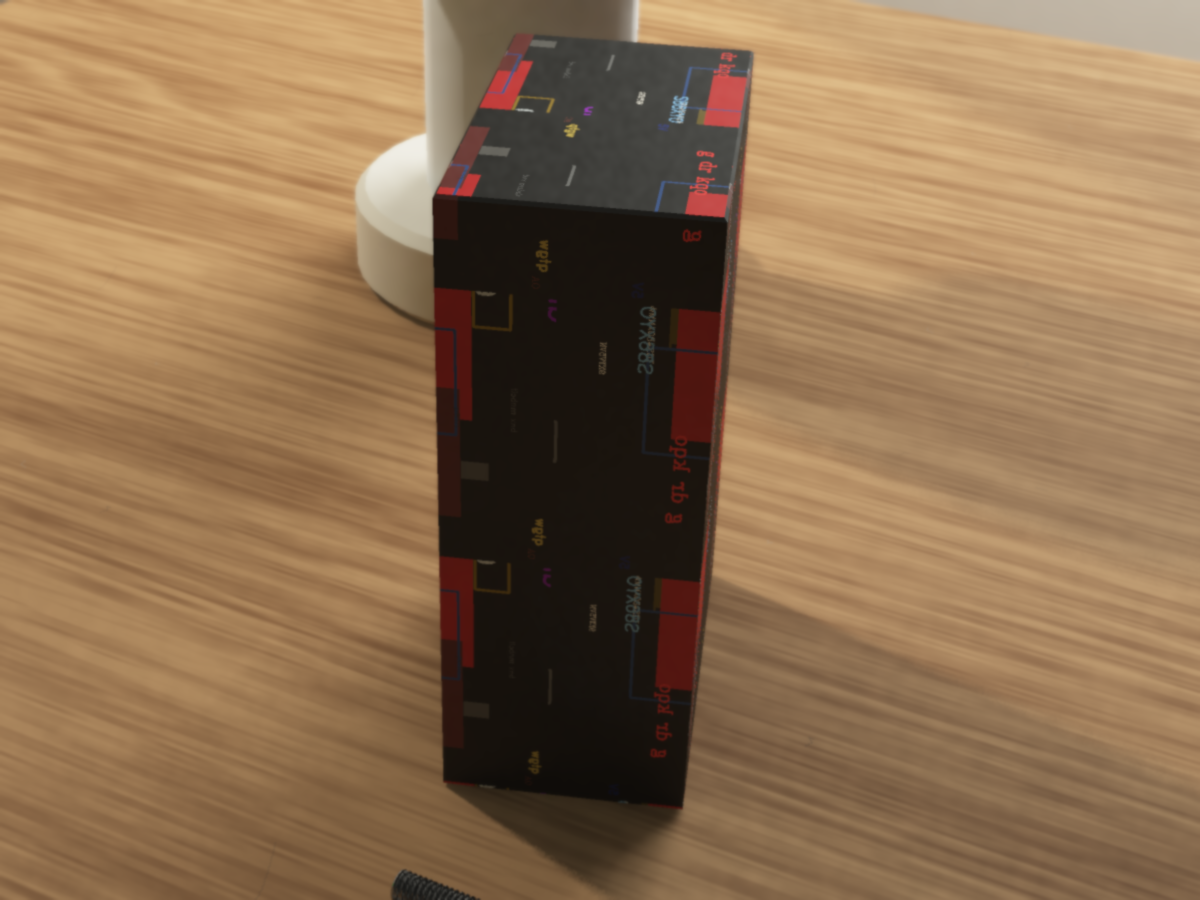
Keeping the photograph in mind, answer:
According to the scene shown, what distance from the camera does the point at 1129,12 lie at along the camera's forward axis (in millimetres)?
2341

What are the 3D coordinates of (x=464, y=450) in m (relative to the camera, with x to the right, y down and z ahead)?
(-0.030, 0.000, 0.400)

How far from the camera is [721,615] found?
0.518 m

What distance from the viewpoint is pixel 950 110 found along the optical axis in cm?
86.2

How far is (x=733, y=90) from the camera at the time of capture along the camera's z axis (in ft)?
1.391

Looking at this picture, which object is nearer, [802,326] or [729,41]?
[802,326]

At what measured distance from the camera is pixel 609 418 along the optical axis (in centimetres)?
39.1

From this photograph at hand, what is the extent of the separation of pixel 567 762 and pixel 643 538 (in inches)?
2.81

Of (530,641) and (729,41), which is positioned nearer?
(530,641)

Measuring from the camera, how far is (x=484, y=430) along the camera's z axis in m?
0.397

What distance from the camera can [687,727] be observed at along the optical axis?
0.434 meters

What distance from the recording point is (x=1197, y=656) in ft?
1.669

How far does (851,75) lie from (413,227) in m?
0.332

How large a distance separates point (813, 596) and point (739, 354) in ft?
0.479

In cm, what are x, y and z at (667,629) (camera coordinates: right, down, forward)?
(1.6, 4.2, 41.9)

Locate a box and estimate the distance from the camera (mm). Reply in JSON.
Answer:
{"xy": [584, 410], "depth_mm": 391}

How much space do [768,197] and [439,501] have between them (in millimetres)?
395

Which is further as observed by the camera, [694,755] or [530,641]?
[694,755]
